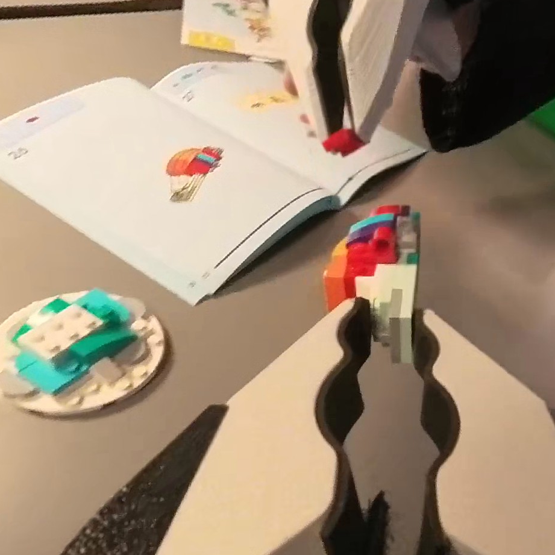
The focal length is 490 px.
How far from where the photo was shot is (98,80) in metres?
0.409

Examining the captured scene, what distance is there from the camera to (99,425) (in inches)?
7.82

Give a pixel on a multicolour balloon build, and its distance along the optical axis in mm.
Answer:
(378, 260), 154 mm

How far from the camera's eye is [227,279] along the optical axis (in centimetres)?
26.1

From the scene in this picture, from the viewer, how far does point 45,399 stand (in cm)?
20.1

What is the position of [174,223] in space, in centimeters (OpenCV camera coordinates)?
(-5.0, -2.4, 28.4)

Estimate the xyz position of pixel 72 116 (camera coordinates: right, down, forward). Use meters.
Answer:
(-0.113, -0.088, 0.343)

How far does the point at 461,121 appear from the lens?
0.250m

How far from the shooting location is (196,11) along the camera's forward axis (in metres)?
0.531

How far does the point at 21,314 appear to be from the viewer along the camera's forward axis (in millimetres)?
232

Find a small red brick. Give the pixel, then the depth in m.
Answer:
[342, 141], 0.157 m

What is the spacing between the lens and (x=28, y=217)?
0.942 feet

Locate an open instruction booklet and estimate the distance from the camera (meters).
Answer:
(156, 172), 0.311 meters

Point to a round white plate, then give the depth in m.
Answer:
[12, 384], 0.204 m
